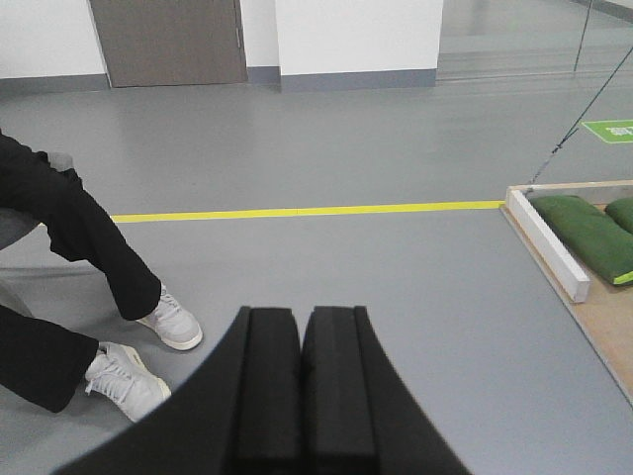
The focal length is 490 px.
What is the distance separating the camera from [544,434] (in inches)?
41.36

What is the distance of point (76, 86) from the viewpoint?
332.3cm

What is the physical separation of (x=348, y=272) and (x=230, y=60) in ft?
7.053

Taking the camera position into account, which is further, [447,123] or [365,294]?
[447,123]

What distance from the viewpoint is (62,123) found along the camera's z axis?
2836 millimetres

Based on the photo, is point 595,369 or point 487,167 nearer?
point 595,369

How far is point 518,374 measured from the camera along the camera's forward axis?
1.188 meters

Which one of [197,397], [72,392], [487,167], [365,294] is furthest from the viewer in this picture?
[487,167]

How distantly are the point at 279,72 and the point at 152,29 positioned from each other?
33.03 inches

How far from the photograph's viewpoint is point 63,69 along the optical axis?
326.4 centimetres

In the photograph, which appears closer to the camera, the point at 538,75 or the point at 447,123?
the point at 447,123

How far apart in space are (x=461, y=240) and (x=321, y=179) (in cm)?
67.1

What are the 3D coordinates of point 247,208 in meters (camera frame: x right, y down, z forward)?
(-0.223, -0.030, 1.916)

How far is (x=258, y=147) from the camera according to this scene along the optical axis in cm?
239.7

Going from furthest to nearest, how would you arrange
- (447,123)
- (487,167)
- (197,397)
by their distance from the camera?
1. (447,123)
2. (487,167)
3. (197,397)

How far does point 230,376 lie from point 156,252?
65.76 inches

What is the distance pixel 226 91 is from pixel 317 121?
82.4 centimetres

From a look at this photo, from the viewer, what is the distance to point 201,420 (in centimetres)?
8.7

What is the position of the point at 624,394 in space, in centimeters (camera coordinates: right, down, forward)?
(72.6, 40.5, 111.8)

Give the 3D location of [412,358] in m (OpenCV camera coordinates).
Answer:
(0.273, 0.360, 1.244)

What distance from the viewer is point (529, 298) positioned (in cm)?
140.6

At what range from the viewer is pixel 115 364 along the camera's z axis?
111.7 cm

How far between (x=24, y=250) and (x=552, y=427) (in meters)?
1.709
